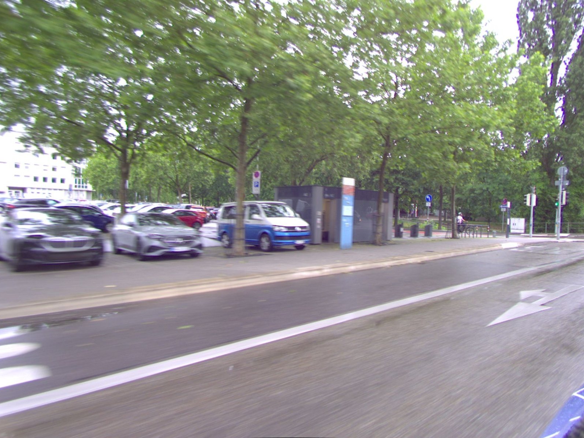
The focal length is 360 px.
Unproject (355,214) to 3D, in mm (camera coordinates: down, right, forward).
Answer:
(-218, 3177, 18139)

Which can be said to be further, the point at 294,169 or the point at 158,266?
the point at 294,169

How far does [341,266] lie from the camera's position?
987 cm

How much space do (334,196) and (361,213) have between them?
2.20 metres

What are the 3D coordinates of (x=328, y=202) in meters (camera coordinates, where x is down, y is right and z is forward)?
(-0.87, 1.95, 19.19)

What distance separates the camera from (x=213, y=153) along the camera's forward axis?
1078 inches

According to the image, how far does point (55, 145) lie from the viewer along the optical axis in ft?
58.0

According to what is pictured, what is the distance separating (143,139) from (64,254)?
19.2 m

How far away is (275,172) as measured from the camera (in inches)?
1395

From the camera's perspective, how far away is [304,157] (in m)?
33.8

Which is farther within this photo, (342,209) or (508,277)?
(342,209)

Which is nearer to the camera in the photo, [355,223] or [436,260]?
[436,260]

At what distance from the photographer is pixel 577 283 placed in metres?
8.32

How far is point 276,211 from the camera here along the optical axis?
15723mm

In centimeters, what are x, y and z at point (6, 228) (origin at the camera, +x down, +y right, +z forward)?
(23, -740, 942)

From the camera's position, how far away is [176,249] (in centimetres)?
1057

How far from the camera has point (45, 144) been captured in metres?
20.4

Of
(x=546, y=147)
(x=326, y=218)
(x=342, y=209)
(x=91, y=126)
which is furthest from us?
(x=546, y=147)

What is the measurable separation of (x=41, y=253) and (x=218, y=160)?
1613cm

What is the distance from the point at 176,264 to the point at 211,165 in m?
17.1

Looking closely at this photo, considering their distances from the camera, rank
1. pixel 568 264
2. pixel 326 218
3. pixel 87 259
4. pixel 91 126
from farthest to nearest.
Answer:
pixel 326 218, pixel 91 126, pixel 568 264, pixel 87 259

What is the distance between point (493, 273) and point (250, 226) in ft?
27.8

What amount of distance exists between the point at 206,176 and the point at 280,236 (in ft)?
158
